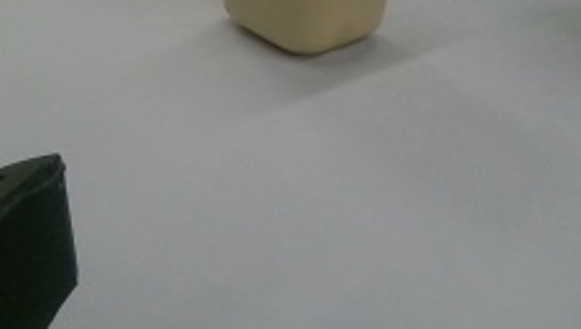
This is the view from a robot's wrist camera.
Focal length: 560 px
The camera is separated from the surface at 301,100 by 292 millimetres.
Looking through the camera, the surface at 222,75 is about 307 millimetres away.
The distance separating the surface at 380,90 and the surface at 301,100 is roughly 49 millimetres.
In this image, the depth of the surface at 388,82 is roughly 318 millimetres.
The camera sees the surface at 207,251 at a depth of 203 millimetres.
